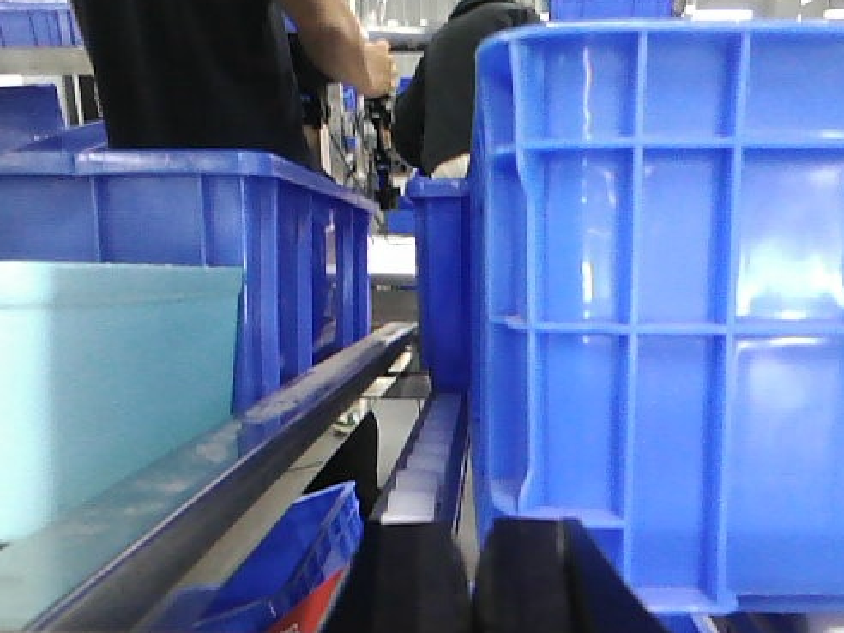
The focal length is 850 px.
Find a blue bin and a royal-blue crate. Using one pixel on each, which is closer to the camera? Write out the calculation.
Blue bin: at (247, 210), depth: about 53.4 cm
Royal-blue crate: at (747, 287), depth: about 26.2 cm
Comparison: 26.2 < 53.4
Closer: royal-blue crate
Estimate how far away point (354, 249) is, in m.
0.82
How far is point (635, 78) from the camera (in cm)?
24.6
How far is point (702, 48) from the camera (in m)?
0.24
